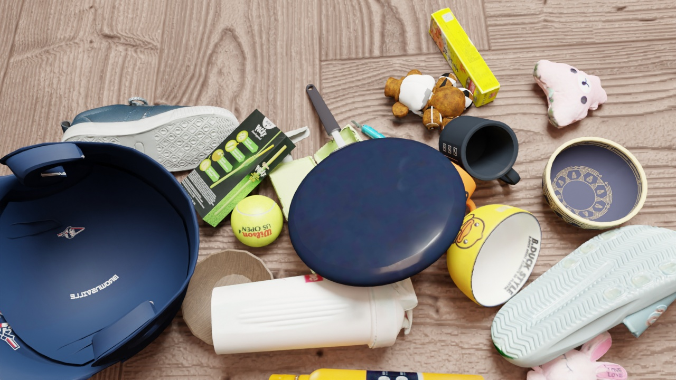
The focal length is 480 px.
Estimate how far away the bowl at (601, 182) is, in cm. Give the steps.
Opposite edges: (542, 182), (647, 182)
True size across the line of sight ~ 12.9 cm
Size in pixels = 647 - 542 = 105 px
Depth = focal length * true size / size in pixels = 480 * 12.9 / 105 = 59.0 cm
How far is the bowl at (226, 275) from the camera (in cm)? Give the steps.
Opposite edges: (257, 256), (190, 330)
True size across the line of sight ~ 12.3 cm
Size in pixels = sqrt((257 - 190)**2 + (330 - 256)**2) = 100 px
Depth = focal length * true size / size in pixels = 480 * 12.3 / 100 = 59.0 cm
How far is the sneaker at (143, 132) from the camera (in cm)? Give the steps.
Opposite edges: (61, 122), (222, 141)
True size across the line of sight ~ 22.2 cm
Size in pixels = sqrt((222 - 61)**2 + (141 - 122)**2) = 162 px
Depth = focal length * true size / size in pixels = 480 * 22.2 / 162 = 65.8 cm
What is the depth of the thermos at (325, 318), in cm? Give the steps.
Opposite edges: (210, 312), (416, 304)
True size across the line of sight ~ 22.9 cm
Size in pixels = sqrt((416 - 210)**2 + (312 - 304)**2) = 206 px
Depth = focal length * true size / size in pixels = 480 * 22.9 / 206 = 53.4 cm
